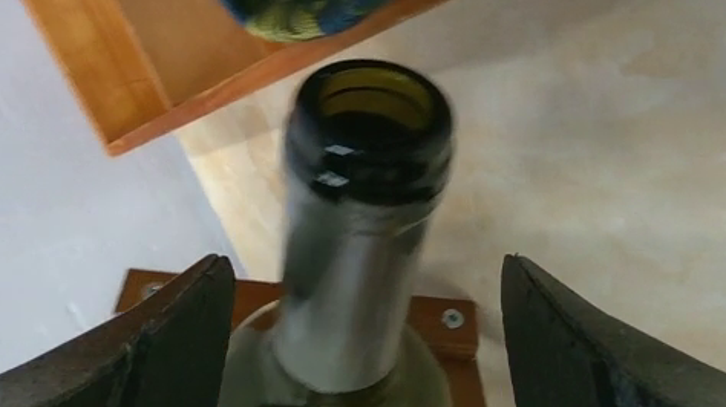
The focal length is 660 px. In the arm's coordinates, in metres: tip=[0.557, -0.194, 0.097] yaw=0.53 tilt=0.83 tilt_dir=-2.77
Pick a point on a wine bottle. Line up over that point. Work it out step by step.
Wine bottle: pixel (359, 282)
Going straight down, the gripper lands at: (366, 275)
Gap right in the picture ≈ 0.014 m
Gap up in the picture ≈ 0.024 m
Picture right, in the arm's axes = (cos(yaw), sin(yaw)) = (cos(0.53), sin(0.53)) = (0.863, 0.506)
Picture up, in the arm's axes = (-sin(yaw), cos(yaw)) = (-0.506, 0.863)
Move = gap right * picture right + gap up * picture up = 0.014 * (0.863, 0.506) + 0.024 * (-0.506, 0.863) = (0.000, 0.028) m
Target = tip + move = (0.557, -0.194) + (0.000, 0.028) = (0.557, -0.166) m
Distance to move = sqrt(0.000^2 + 0.028^2) = 0.028 m
Lined up already (within 0.02 m)? 0.028 >= 0.02, so no
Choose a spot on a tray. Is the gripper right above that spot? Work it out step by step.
Tray: pixel (89, 22)
Going straight down, the gripper lands at: (366, 275)
Gap right in the picture ≈ -0.215 m
Gap up in the picture ≈ -0.034 m (measured in the arm's xy plane; from this camera angle, the point appears above the landing spot)
Picture right, in the arm's axes = (cos(yaw), sin(yaw)) = (cos(0.53), sin(0.53)) = (0.863, 0.506)
Picture up, in the arm's axes = (-sin(yaw), cos(yaw)) = (-0.506, 0.863)
Move = gap right * picture right + gap up * picture up = -0.215 * (0.863, 0.506) + (-0.034) * (-0.506, 0.863) = (-0.168, -0.138) m
Target = tip + move = (0.557, -0.194) + (-0.168, -0.138) = (0.389, -0.332) m
Distance to move = sqrt((-0.168)^2 + (-0.138)^2) = 0.217 m
Lined up (within 0.02 m)? 0.217 >= 0.02, so no
